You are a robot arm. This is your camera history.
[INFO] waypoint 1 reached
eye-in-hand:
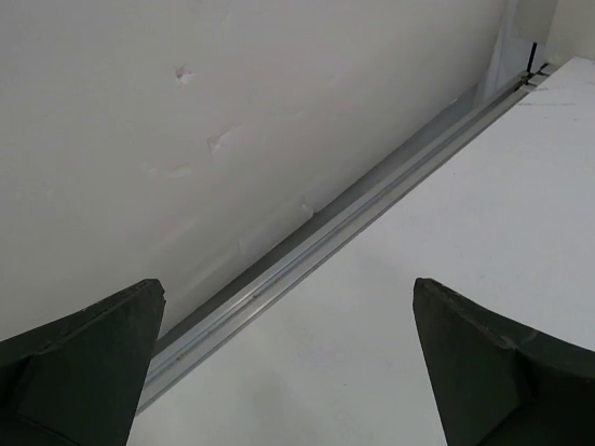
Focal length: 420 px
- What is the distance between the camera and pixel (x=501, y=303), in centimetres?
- 30.8 centimetres
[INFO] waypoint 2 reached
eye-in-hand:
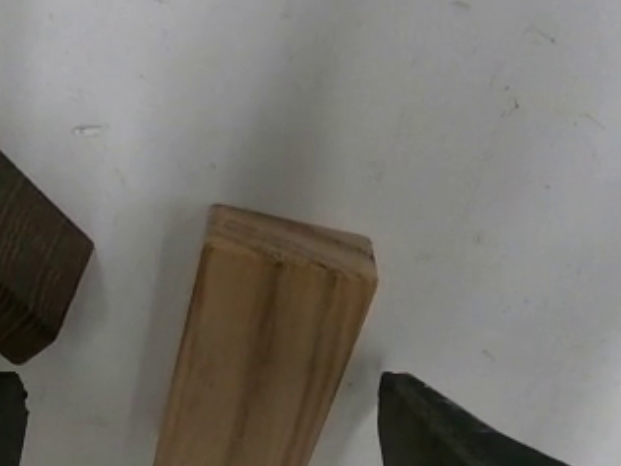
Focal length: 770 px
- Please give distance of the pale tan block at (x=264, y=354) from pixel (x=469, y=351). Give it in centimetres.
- 4.3 centimetres
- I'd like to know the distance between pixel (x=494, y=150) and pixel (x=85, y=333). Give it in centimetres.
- 8.3 centimetres
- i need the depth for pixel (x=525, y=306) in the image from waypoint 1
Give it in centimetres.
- 30.4 centimetres
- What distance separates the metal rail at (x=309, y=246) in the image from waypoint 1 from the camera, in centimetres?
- 39.9 centimetres
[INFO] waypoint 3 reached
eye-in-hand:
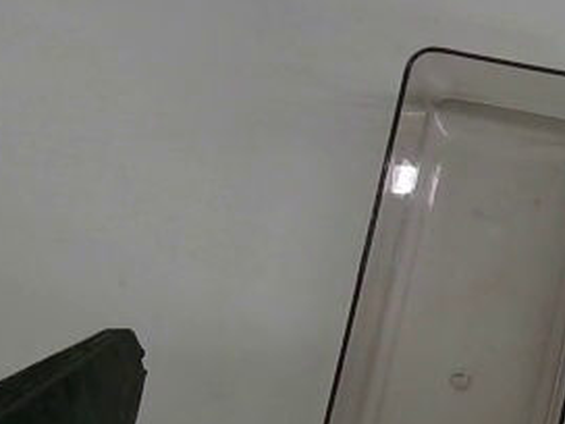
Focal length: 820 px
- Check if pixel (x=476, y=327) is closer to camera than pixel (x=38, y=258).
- yep
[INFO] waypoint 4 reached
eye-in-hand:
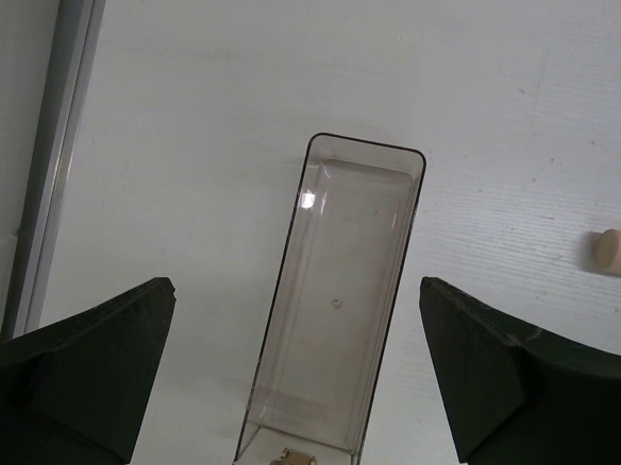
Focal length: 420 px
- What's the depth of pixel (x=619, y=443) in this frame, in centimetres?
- 5.6 centimetres
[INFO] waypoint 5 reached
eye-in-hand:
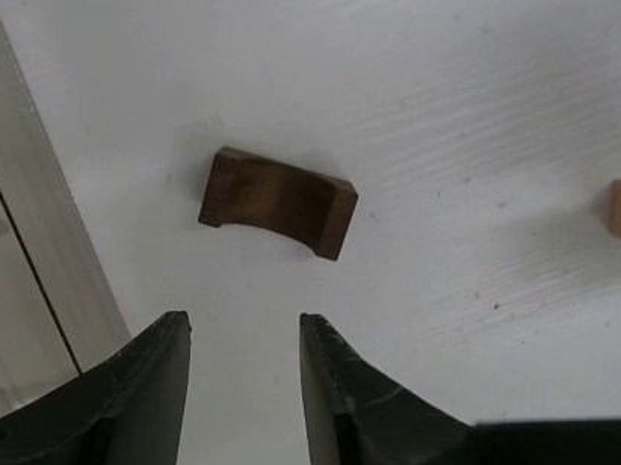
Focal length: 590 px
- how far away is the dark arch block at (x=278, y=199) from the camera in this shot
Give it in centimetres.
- 25.6 centimetres
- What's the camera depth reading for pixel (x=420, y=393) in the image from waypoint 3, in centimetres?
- 32.0 centimetres
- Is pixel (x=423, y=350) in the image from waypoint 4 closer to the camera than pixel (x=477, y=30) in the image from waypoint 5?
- nope
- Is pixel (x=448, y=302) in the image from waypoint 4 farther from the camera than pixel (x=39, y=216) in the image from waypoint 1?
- nope
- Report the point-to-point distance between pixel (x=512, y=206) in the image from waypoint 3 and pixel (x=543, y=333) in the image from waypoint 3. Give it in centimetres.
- 5.2 centimetres
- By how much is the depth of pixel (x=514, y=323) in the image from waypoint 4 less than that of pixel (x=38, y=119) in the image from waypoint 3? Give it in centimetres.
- 28.7 centimetres
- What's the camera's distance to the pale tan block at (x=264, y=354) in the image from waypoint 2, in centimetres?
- 13.3 centimetres
